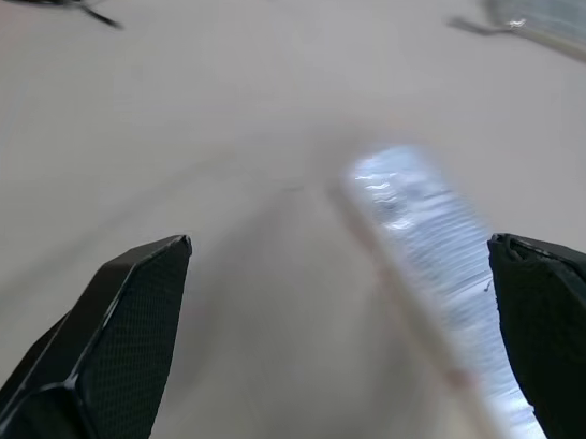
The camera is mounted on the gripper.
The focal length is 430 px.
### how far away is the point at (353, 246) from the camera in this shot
18.0 cm

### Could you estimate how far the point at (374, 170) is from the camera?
17.9 cm

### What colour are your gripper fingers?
My gripper fingers are black.

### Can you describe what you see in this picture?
I see a blurry, long, shiny whitish object with a ridged surface lying on a pale surface between my two dark gripper fingers, with parts of other items at the top edge.

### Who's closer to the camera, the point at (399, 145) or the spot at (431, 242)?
The spot at (431, 242)

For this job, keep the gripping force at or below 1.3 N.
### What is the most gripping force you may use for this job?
I may use at most 1.3 N of gripping force.

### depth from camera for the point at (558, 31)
34.4 cm

